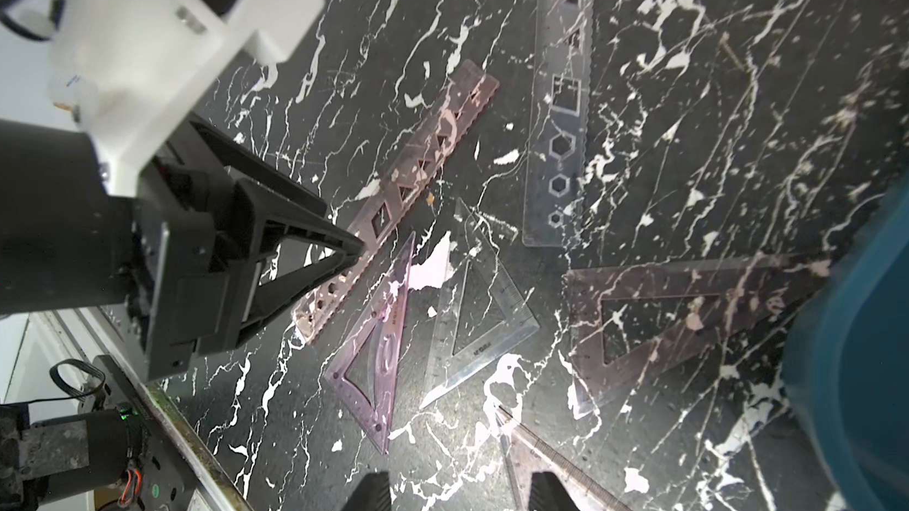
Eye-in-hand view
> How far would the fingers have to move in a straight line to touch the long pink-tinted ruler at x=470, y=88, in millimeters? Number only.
212
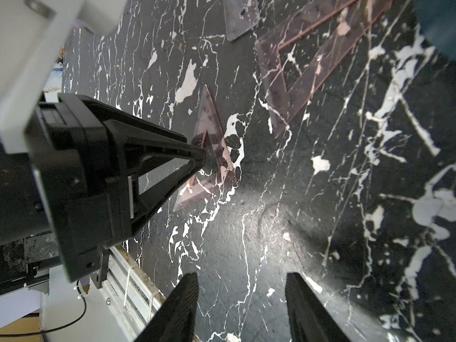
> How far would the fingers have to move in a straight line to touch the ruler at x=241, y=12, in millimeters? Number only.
178
